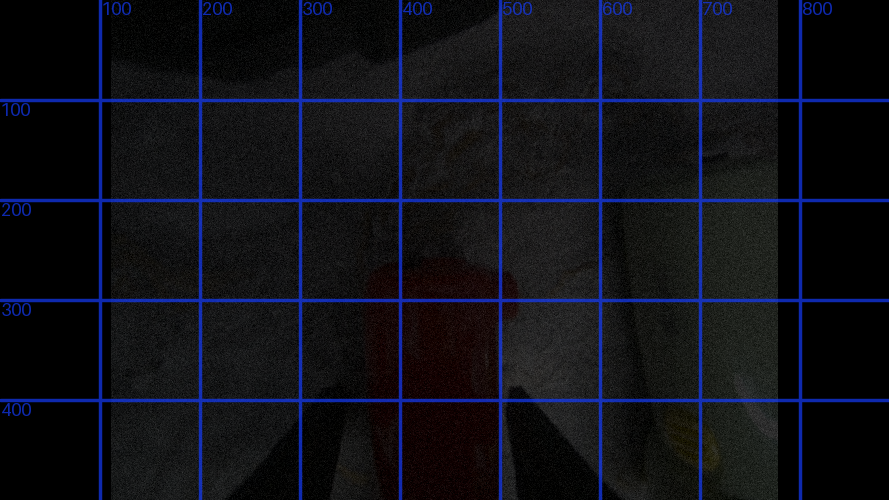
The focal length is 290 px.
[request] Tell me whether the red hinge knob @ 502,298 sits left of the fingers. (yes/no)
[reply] no
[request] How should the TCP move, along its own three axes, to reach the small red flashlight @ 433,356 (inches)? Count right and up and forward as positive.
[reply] [0.1, 1.4, -0.5]
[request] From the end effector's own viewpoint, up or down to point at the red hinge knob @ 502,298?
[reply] up
